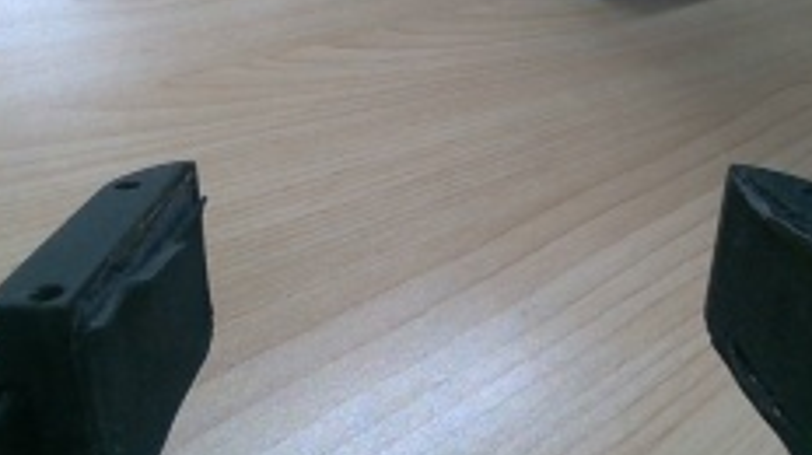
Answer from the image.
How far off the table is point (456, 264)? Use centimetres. ~0.0 centimetres
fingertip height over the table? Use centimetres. ~9.1 centimetres
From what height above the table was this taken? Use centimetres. ~16.4 centimetres
